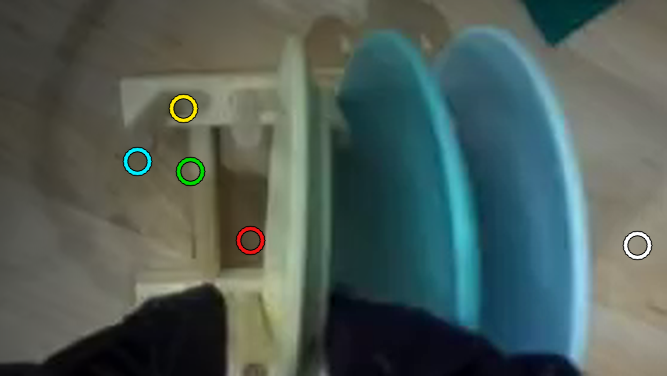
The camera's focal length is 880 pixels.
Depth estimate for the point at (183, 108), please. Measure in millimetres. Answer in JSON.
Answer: {"answer_mm": 275}
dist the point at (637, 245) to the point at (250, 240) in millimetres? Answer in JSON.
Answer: {"answer_mm": 135}
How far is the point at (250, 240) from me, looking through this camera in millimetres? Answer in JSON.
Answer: {"answer_mm": 299}
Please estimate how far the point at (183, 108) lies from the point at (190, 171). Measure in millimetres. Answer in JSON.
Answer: {"answer_mm": 25}
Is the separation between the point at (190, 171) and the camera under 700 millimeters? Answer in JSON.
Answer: {"answer": true}
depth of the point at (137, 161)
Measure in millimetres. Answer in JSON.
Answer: {"answer_mm": 290}
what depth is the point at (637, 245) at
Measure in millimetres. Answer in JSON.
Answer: {"answer_mm": 312}
